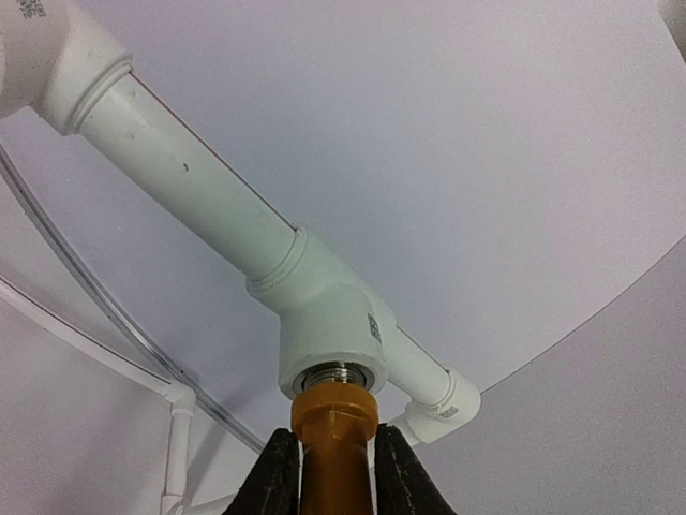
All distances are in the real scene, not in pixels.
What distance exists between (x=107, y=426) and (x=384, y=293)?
39.9cm

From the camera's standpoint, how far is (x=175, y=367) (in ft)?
1.768

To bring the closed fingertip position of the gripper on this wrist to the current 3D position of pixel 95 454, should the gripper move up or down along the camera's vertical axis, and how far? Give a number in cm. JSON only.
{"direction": "down", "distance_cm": 18.0}

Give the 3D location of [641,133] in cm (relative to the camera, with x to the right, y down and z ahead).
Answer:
(42.4, -17.2, 36.9)

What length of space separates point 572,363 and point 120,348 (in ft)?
2.162

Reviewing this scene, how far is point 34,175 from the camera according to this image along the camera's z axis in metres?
0.449

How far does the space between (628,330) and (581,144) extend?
272mm

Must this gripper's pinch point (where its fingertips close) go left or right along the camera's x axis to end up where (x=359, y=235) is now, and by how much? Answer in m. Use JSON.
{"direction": "right", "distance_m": 0.028}

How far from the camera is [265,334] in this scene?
51.2 cm

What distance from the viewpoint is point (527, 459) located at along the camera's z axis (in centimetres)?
38.7

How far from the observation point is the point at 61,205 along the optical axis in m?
0.464

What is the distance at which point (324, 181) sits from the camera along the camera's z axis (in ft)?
1.421

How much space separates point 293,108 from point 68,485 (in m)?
0.502

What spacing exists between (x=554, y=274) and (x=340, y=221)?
0.997 feet

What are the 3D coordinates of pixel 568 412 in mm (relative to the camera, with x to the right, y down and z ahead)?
(311, 205, 396)

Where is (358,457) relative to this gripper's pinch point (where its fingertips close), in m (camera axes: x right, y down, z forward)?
(0.004, -0.002, -0.011)

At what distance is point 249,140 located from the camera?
42.1 centimetres

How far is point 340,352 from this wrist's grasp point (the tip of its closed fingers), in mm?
28

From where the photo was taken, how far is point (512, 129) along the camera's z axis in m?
0.392

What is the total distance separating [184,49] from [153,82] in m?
0.058

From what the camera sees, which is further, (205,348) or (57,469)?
(205,348)

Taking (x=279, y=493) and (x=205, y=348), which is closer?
(x=279, y=493)

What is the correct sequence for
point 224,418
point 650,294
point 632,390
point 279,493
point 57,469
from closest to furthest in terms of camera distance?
point 279,493, point 57,469, point 632,390, point 650,294, point 224,418

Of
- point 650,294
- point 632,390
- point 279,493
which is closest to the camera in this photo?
point 279,493

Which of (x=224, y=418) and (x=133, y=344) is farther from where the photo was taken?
(x=224, y=418)

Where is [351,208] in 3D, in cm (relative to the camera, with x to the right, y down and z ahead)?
(1.9, -6.0, 44.2)

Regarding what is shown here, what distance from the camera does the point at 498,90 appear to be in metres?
0.378
